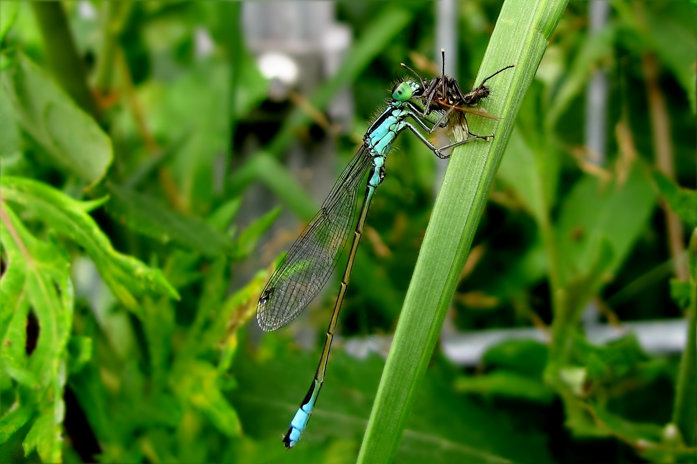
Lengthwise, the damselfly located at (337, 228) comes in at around 0.03 metres.
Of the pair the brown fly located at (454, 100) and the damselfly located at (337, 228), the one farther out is the damselfly.
